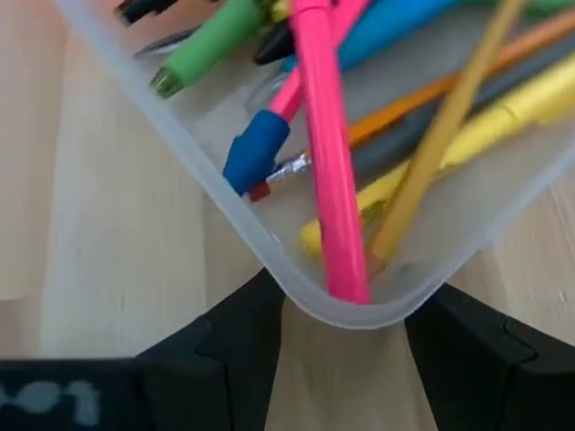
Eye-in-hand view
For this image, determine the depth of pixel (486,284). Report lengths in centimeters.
It's about 10.6cm away.

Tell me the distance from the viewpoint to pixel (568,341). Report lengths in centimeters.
Its depth is about 10.1cm.

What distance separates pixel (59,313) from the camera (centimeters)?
The camera is 10.6cm from pixel (59,313).

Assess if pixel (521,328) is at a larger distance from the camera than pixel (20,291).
No

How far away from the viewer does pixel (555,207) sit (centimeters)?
The depth is 11.1cm.

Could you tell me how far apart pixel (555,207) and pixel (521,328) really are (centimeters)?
Straight line: 6.3cm.

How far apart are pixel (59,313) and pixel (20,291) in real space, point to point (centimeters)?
Approximately 1.2cm.

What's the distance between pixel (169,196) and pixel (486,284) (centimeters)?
Straight line: 9.2cm.

